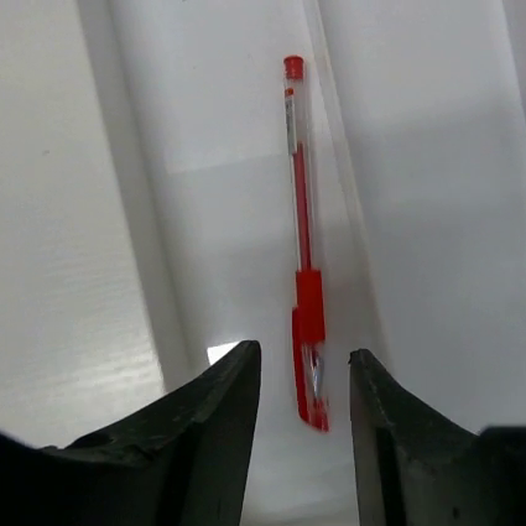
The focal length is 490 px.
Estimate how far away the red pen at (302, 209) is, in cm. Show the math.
Real size ~ 14.8 cm
Endpoints: (296, 56), (312, 426)
Apparent size = sqrt((312 - 296)**2 + (426 - 56)**2) = 370 px
Depth = focal length * real size / apparent size = 490 * 14.8 / 370 = 19.6 cm
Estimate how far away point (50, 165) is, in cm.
19.6
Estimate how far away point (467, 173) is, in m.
0.198
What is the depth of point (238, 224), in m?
0.197
